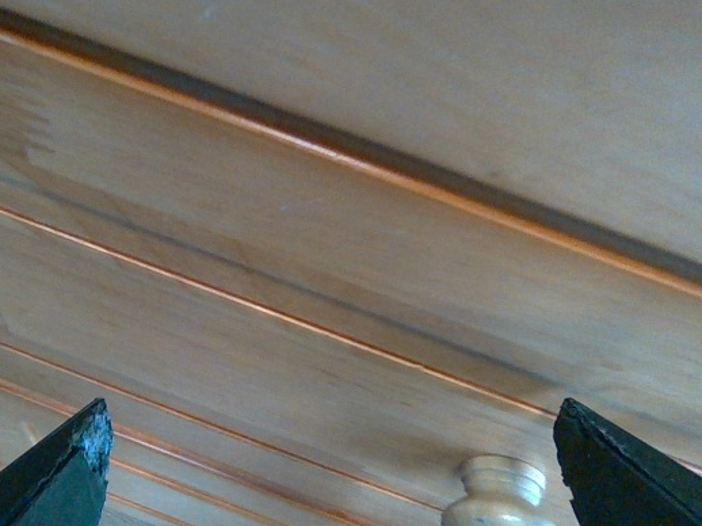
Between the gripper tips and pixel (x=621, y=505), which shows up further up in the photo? the gripper tips
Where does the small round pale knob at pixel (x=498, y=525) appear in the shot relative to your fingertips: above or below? below
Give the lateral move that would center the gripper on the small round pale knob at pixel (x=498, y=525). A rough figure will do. right 4 centimeters
